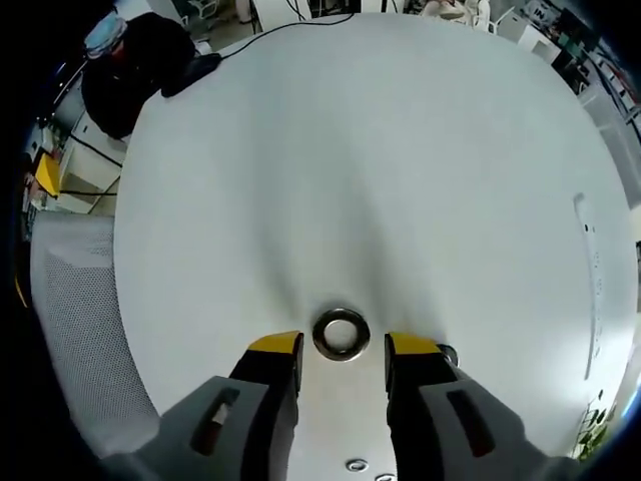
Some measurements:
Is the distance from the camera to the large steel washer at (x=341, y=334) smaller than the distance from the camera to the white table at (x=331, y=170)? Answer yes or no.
yes
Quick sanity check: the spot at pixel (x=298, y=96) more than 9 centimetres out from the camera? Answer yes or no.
yes
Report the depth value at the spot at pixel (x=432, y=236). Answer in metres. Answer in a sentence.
In camera coordinates, the spot at pixel (x=432, y=236) has a depth of 0.137 metres.
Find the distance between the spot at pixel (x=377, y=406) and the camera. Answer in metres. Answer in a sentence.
In camera coordinates, the spot at pixel (x=377, y=406) has a depth of 0.118 metres.
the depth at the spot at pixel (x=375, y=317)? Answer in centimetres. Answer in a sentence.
The camera is separated from the spot at pixel (x=375, y=317) by 13.0 centimetres.
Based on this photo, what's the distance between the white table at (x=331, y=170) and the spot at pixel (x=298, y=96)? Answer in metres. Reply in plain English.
Straight-line distance, the white table at (x=331, y=170) to the spot at pixel (x=298, y=96): 0.094 metres.
